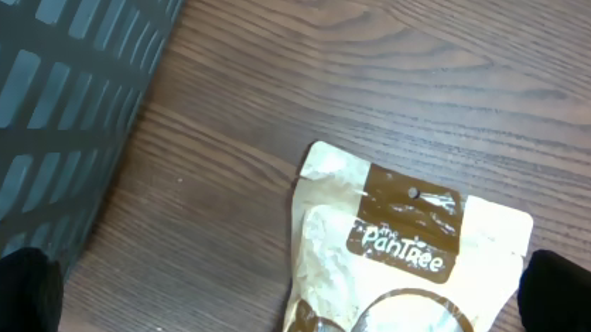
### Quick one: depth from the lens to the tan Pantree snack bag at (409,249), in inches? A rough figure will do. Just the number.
12

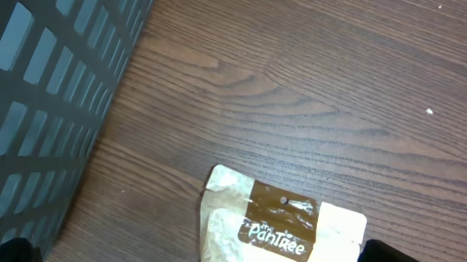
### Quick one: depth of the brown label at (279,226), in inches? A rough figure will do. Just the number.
12

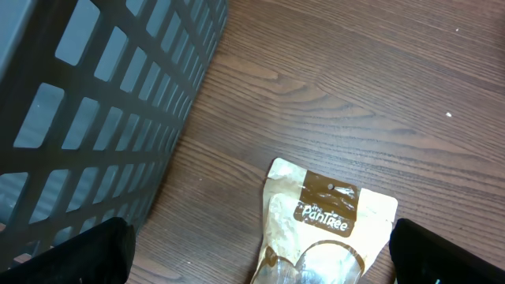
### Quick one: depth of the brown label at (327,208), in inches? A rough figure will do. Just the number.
12

